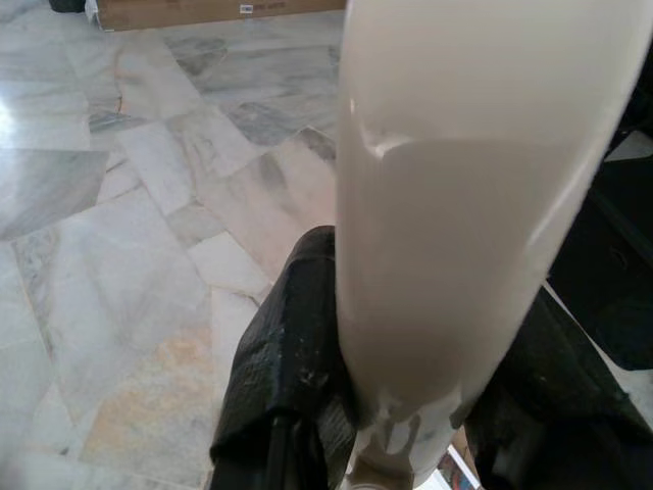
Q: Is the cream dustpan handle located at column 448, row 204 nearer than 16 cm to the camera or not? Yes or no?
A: yes
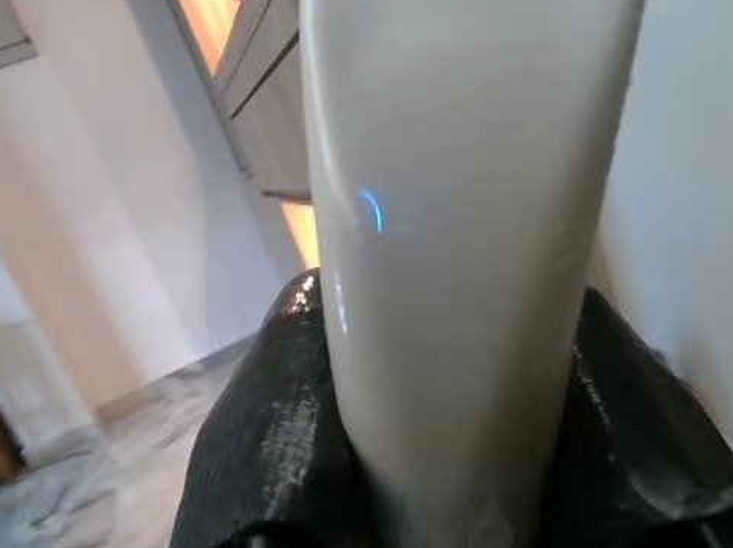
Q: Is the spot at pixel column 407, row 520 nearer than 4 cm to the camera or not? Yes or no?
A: no
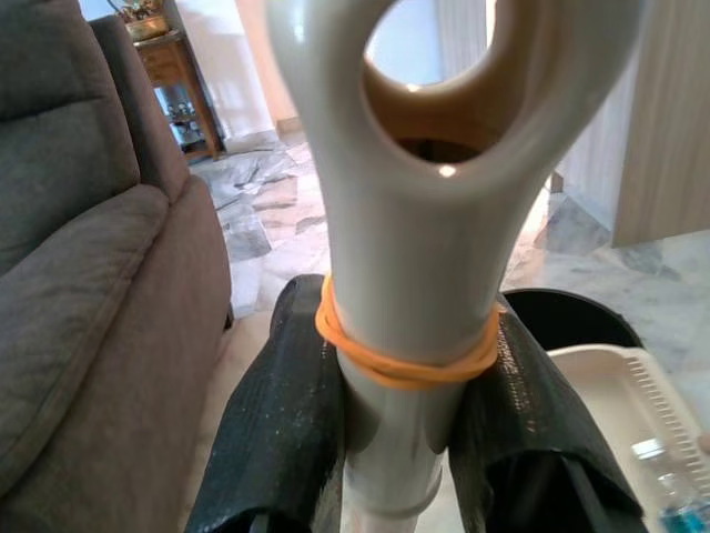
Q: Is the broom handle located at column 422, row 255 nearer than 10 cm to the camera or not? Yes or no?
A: yes
